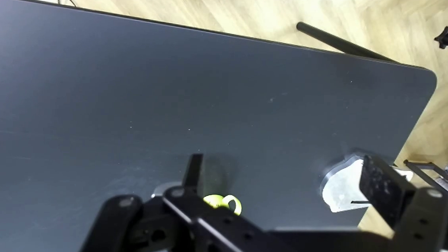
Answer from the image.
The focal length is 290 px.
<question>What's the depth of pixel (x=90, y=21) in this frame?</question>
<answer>19.7 in</answer>
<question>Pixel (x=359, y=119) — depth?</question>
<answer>28.6 in</answer>
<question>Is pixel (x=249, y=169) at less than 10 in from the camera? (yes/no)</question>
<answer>No</answer>
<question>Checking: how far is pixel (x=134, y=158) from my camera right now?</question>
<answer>25.5 in</answer>
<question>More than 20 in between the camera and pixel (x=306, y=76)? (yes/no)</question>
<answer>Yes</answer>
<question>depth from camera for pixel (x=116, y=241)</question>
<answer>3.5 in</answer>
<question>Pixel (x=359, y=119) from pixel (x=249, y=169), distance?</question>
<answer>11.9 in</answer>
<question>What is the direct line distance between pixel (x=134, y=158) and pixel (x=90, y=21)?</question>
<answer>11.4 in</answer>
